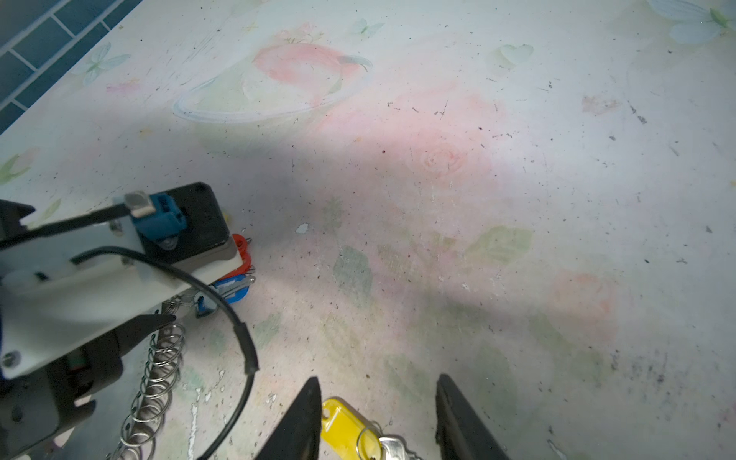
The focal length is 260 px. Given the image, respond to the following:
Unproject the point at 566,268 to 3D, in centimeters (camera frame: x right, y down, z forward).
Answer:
(13.9, 1.9, 18.9)

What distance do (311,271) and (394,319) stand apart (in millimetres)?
80

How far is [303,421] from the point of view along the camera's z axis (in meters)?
0.072

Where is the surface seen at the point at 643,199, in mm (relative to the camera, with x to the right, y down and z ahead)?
(207, -30, 200)

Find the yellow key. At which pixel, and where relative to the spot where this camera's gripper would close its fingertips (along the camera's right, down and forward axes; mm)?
[342, 426], offset (-20, 63, 75)

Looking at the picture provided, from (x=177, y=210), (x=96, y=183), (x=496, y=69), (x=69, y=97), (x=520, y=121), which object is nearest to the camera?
(x=177, y=210)

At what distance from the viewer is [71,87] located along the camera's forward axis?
422mm

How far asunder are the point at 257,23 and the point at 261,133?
236 millimetres

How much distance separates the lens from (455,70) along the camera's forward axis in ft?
0.961

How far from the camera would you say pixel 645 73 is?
249 mm

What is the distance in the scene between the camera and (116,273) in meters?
0.115

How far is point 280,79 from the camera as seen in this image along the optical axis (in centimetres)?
33.9

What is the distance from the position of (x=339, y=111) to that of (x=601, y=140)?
25.4 cm

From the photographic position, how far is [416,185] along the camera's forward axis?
0.238m

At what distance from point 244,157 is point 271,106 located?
7.5 cm

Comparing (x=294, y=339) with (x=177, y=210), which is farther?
(x=294, y=339)

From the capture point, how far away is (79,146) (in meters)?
0.352

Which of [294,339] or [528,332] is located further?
[294,339]
